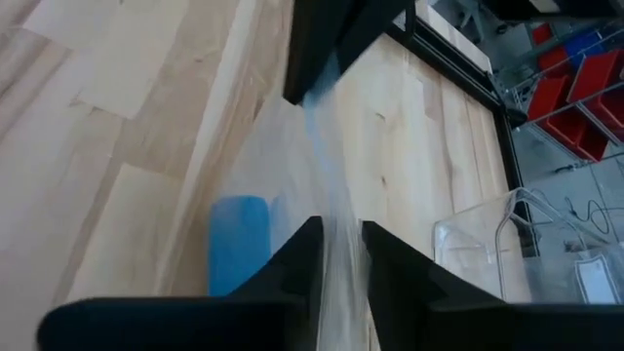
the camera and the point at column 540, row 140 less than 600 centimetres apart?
yes
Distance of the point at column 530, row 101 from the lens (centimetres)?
273.8 centimetres
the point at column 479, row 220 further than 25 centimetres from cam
yes
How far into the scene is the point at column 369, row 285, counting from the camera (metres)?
0.093 metres
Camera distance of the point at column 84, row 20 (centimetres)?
24.4 centimetres
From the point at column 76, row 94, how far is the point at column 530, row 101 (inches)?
130.2 inches
